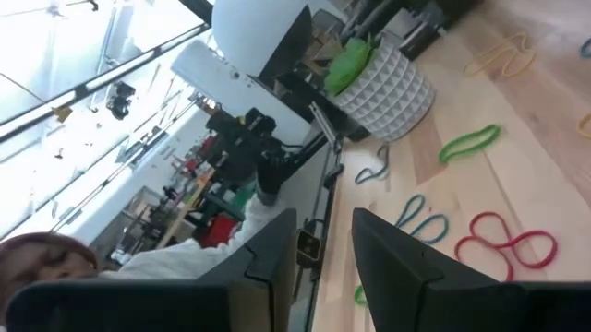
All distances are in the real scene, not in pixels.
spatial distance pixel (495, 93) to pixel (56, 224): 4.9 m.
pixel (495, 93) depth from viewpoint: 0.4 m.
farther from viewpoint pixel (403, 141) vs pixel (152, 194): Pixel (152, 194).
